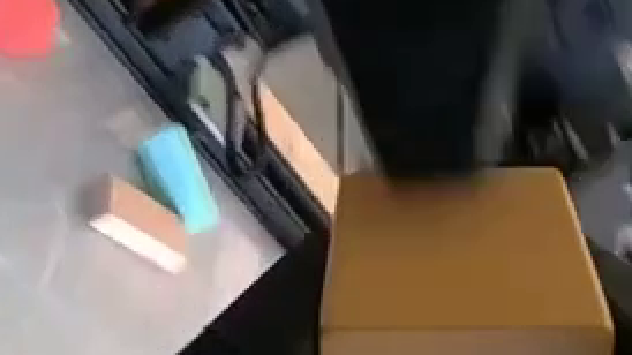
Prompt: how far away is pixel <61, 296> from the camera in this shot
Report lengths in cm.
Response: approximately 35.2 cm

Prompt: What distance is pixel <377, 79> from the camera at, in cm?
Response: approximately 9.9 cm

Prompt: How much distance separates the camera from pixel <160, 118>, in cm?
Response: approximately 50.2 cm

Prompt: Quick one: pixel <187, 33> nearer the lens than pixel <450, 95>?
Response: nope

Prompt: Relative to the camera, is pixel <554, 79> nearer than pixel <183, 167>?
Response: yep

